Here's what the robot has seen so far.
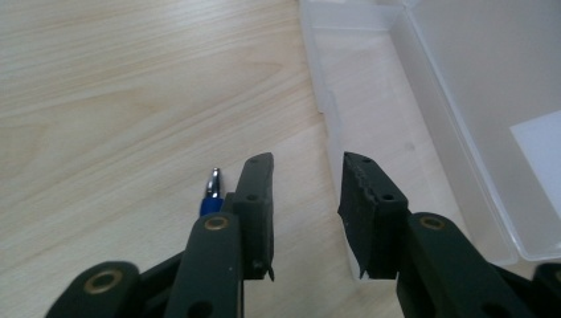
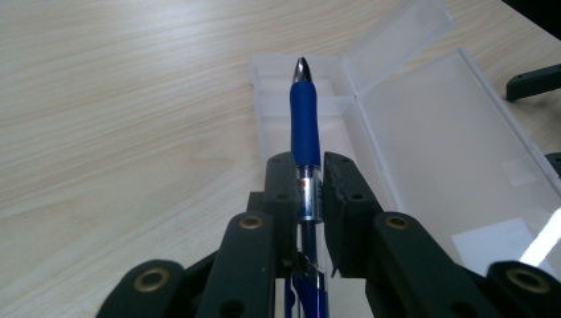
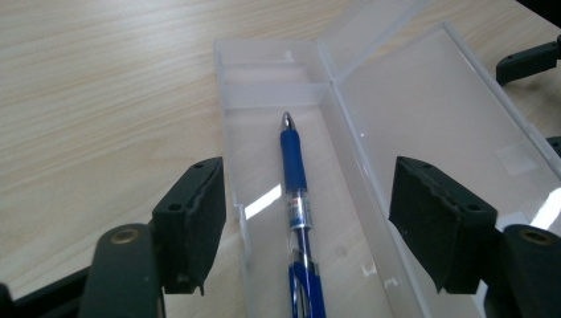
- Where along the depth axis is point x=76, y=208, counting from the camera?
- 5.4 inches
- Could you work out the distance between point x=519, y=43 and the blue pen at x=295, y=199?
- 12.3 inches
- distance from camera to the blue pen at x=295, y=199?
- 5.9 inches
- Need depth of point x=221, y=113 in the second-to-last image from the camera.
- 7.9 inches
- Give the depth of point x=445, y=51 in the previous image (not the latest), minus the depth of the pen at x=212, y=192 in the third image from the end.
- 6.3 inches
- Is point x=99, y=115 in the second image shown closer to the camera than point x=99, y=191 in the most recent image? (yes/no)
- no
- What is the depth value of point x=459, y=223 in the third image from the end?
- 6.0 inches
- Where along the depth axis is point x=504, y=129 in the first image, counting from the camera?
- 5.9 inches
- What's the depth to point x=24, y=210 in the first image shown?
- 5.0 inches
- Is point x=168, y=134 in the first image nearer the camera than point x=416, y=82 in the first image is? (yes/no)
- yes
